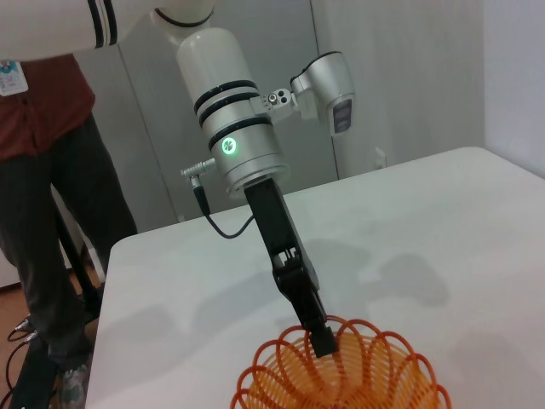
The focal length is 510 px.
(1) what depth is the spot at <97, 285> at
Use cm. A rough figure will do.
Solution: Roughly 202 cm
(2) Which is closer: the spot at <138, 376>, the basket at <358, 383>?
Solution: The basket at <358, 383>
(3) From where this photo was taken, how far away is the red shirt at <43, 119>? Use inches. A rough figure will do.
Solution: Roughly 48 in
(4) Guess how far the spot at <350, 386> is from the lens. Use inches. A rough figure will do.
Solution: Roughly 16 in
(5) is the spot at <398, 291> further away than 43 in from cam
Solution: No
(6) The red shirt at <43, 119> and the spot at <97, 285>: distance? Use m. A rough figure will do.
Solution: Roughly 0.96 m
